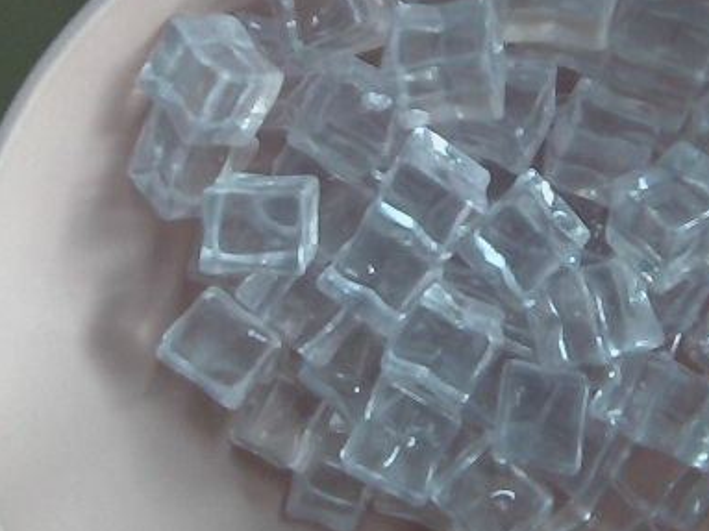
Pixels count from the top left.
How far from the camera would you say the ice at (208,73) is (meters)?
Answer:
Somewhere near 0.193 m.
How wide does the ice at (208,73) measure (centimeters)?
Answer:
Probably around 2.9 cm.
